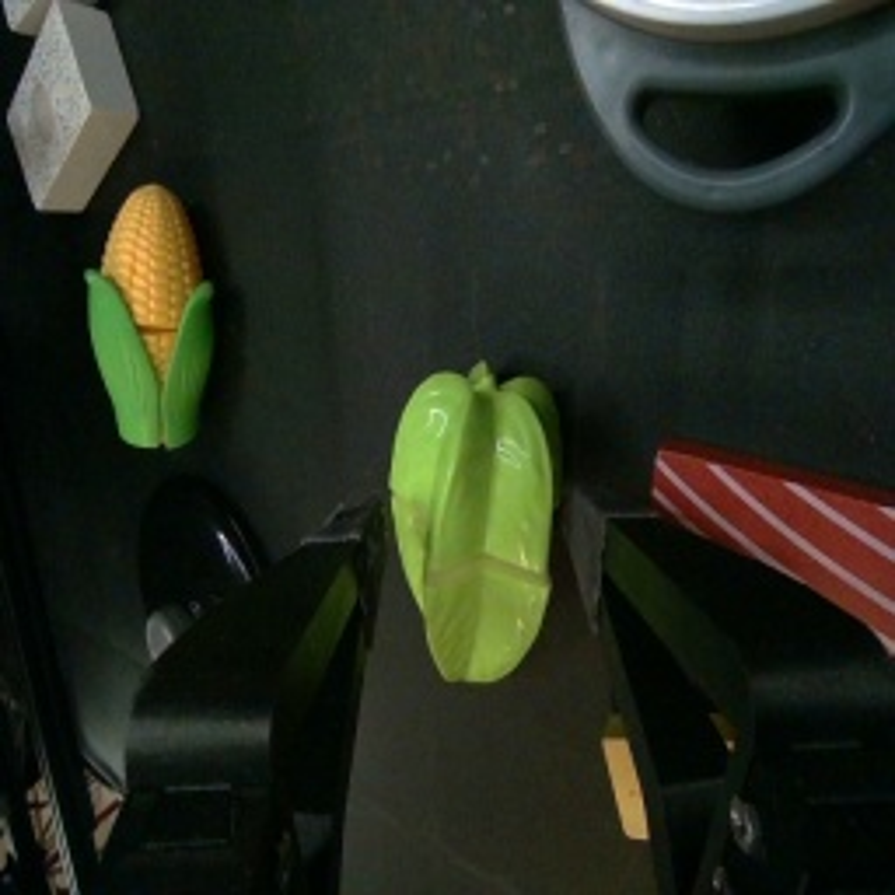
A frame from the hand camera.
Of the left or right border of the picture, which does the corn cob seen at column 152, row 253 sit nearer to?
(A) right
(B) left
(B) left
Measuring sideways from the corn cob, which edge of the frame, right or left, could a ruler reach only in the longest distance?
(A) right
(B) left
(A) right
